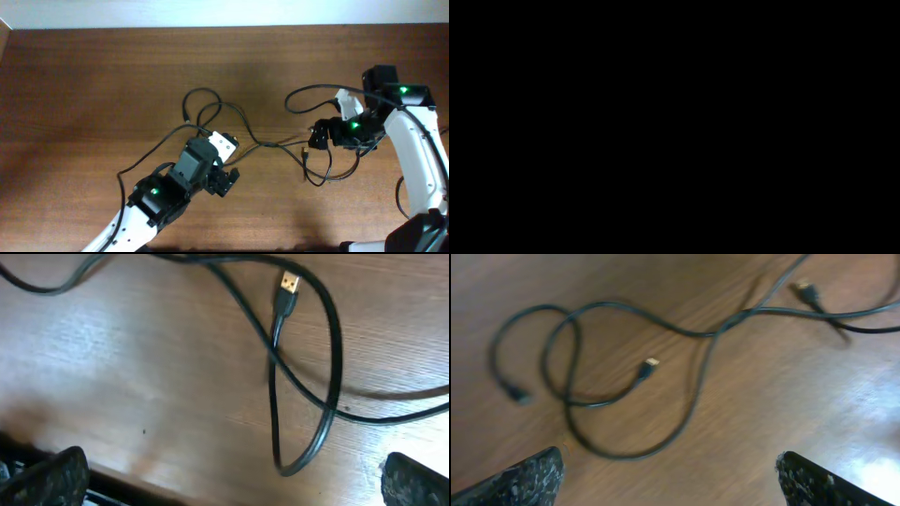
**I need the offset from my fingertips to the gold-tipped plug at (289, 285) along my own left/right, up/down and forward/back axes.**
35 mm right; 27 mm up; 139 mm forward

